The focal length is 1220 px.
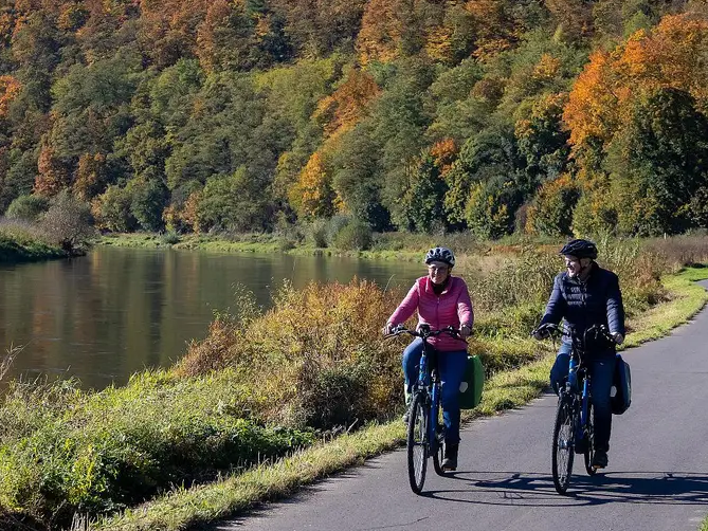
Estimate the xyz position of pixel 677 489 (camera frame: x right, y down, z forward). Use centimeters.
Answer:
(264, 182, 1019)

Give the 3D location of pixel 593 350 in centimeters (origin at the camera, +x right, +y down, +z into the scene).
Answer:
(200, 71, 1037)

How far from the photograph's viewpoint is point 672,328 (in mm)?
26434

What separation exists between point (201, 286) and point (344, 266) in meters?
21.1

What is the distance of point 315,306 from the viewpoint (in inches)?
730

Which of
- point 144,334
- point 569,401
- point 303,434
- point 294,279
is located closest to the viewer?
point 569,401

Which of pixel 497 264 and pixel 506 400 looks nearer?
pixel 506 400

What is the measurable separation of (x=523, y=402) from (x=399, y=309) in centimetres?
505

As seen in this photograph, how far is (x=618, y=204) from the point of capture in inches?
3123

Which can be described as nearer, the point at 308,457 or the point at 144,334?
the point at 308,457

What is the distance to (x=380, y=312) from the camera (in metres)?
18.8

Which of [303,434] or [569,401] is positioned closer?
[569,401]

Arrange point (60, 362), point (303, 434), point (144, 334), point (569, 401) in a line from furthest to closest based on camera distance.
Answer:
point (144, 334) → point (60, 362) → point (303, 434) → point (569, 401)

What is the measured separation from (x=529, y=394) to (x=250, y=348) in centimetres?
493

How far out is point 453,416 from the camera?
35.2 feet

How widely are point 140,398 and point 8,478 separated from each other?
4.62 meters

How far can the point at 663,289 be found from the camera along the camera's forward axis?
127 ft

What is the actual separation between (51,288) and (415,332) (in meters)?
31.8

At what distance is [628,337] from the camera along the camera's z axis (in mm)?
24298

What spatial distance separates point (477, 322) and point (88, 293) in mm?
18405

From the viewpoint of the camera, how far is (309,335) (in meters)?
17.0

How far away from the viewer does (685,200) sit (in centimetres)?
7800

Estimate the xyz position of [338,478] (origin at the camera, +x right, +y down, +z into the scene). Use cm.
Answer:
(-15, 187, 1077)
